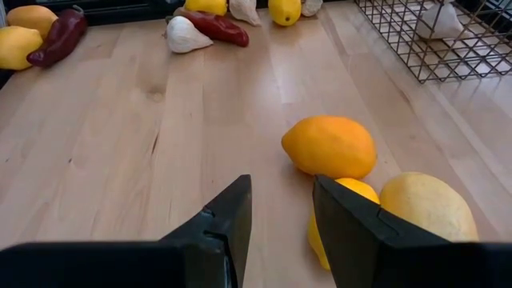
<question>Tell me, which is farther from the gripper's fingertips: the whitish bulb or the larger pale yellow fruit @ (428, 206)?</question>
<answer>The whitish bulb</answer>
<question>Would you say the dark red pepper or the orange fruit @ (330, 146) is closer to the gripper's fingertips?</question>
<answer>The orange fruit</answer>
